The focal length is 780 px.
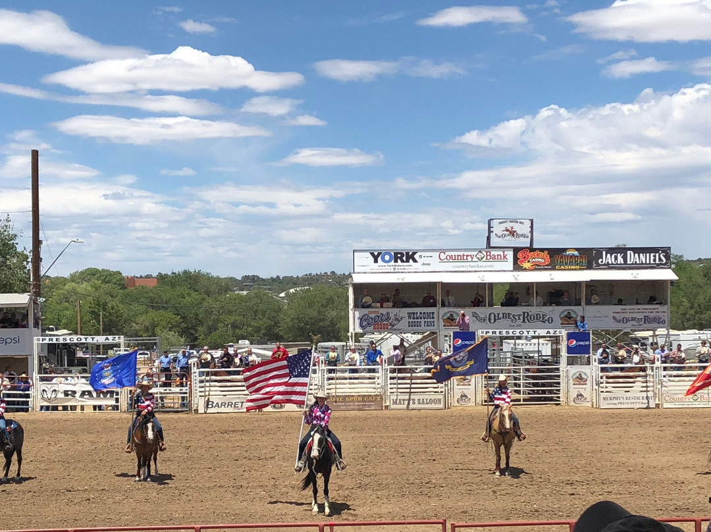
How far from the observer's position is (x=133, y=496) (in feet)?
43.9

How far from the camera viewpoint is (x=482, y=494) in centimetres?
1322

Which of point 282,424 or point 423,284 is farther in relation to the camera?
point 423,284

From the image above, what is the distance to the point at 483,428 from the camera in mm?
20141

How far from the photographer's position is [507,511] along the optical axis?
12.0 metres

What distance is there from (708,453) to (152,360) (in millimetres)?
30074

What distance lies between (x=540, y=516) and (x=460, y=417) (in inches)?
425

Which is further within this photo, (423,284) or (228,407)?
(423,284)

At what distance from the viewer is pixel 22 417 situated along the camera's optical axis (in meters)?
23.8

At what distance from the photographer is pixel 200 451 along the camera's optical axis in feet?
58.3

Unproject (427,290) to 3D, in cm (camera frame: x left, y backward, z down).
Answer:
(-315, -3406, 108)

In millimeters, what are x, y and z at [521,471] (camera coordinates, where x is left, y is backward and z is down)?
(-3203, -15023, 3964)

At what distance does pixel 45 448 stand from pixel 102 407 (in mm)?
6775

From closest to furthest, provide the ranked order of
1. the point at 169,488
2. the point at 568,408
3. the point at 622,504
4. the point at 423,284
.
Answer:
the point at 622,504 < the point at 169,488 < the point at 568,408 < the point at 423,284

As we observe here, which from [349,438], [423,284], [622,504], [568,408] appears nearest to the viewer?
[622,504]

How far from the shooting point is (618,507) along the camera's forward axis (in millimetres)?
2037

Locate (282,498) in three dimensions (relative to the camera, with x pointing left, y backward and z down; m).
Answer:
(1.25, -13.27, 3.95)

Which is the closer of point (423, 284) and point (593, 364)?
point (593, 364)

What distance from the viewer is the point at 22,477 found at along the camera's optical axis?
15.2 m

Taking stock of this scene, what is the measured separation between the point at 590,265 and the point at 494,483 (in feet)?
67.8

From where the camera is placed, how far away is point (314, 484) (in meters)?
12.3

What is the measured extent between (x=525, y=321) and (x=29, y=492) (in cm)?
2238

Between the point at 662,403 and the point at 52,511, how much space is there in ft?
61.1
